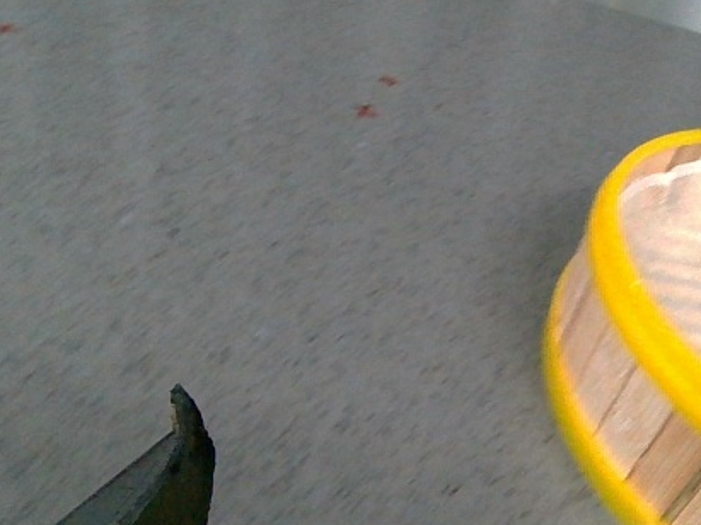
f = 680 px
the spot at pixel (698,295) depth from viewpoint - 26 cm
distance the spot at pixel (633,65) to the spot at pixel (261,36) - 30 cm
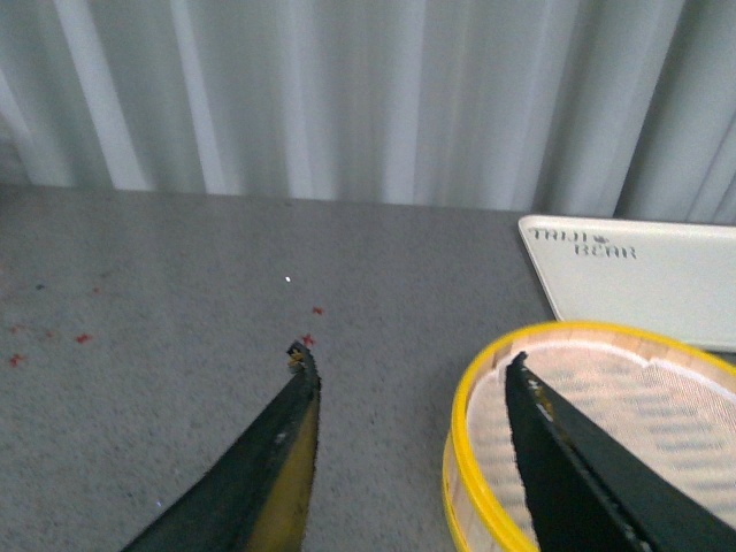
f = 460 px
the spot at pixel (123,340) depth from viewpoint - 43 cm
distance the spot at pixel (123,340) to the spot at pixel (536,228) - 54 cm
